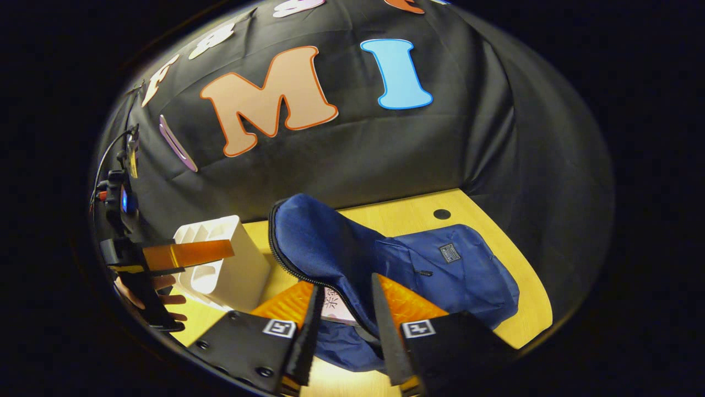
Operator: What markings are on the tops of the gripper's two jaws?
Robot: Each one has a small black-and-white square marker on it.
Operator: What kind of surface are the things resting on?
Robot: A yellowish wooden table
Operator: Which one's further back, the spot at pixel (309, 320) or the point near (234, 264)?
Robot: The point near (234, 264).
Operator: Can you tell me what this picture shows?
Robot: A fisheye view shows gripper jaws near an open navy blue bag on a table, with a pale compartmented holder beside it and colourful letters on a black cloth behind.
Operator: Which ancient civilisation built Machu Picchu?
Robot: Machu Picchu was built by the Inca.
